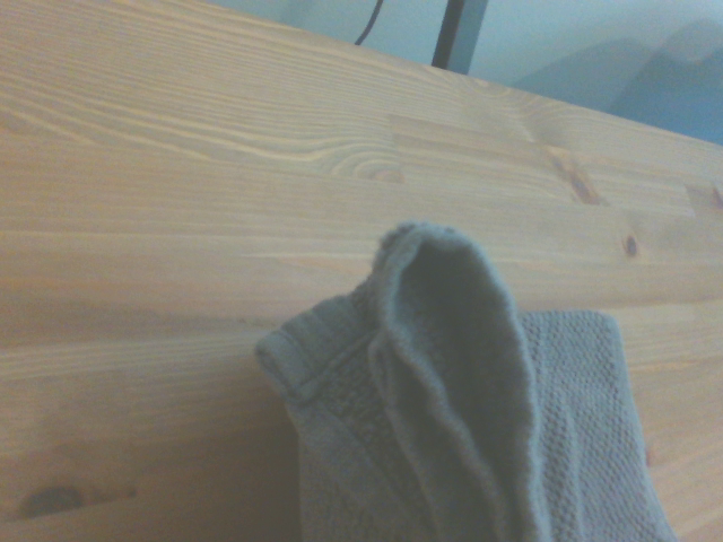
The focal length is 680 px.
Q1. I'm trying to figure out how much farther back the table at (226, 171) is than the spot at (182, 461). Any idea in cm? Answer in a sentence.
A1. The table at (226, 171) is more remote from the camera than the spot at (182, 461) by 5.6 cm.

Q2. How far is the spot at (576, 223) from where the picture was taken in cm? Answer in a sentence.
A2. The spot at (576, 223) has a depth from the camera of 48.0 cm.

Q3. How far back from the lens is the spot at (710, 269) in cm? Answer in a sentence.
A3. The picture puts the spot at (710, 269) at a depth of 57.9 cm.

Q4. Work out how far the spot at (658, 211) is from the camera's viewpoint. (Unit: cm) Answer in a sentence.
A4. In this image, the depth of the spot at (658, 211) is roughly 56.0 cm.

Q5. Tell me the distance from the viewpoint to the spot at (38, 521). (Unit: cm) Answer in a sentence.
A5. Measured from the camera, the spot at (38, 521) is 22.5 cm away.

